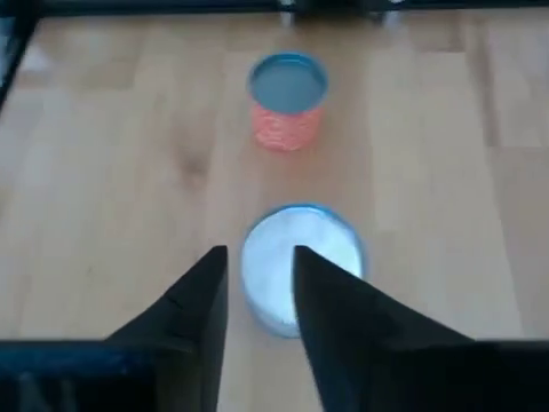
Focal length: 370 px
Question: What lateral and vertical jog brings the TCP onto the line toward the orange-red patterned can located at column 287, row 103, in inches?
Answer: 1.5 right; 1.1 up

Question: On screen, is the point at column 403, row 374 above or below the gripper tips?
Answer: Below

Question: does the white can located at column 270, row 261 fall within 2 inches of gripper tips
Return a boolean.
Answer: False

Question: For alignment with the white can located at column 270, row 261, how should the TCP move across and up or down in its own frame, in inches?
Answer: 0.5 right; 1.7 down

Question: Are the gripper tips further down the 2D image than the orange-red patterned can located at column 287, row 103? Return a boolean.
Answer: True

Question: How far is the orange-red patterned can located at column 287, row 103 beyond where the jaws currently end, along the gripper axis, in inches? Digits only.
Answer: 8.0

